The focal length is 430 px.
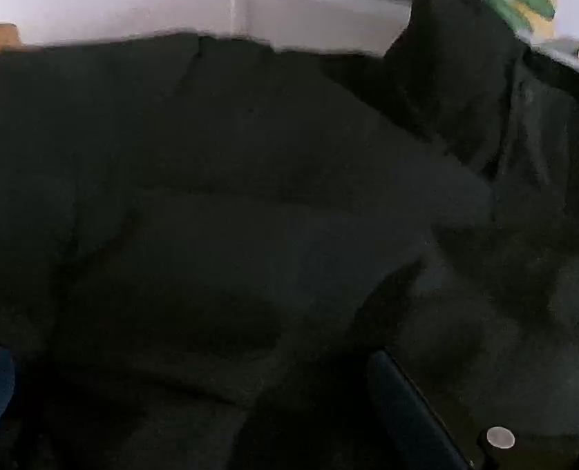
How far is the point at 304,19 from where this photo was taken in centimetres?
31.7

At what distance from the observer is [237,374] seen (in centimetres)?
11.5

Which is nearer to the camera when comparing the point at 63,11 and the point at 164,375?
the point at 164,375

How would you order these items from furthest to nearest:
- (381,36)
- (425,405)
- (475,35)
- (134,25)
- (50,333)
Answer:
(134,25) → (381,36) → (475,35) → (50,333) → (425,405)

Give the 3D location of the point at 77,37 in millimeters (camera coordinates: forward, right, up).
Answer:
(382, -222, 219)

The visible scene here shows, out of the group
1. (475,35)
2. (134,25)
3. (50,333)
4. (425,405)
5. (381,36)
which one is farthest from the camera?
(134,25)

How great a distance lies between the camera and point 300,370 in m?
0.12

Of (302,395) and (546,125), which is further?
(546,125)

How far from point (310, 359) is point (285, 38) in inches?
11.48

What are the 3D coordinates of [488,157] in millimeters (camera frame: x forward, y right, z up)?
(210, 111, 40)

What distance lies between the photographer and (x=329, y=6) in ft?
1.00

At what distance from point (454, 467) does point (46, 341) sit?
4.44 inches

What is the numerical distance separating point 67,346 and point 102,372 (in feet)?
0.04

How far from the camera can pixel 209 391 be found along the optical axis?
11.0 cm

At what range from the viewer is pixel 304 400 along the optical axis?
0.12 metres

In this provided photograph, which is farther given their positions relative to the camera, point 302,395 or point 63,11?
point 63,11

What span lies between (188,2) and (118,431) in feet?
1.17

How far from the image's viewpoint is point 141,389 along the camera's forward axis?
0.348 ft

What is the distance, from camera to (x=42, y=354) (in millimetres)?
104

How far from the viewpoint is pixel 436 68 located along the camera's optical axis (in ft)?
0.70

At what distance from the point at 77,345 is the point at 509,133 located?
230mm

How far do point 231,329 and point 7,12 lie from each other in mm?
510

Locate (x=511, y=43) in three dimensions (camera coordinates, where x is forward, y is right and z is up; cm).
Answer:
(21.9, 14.6, 11.4)
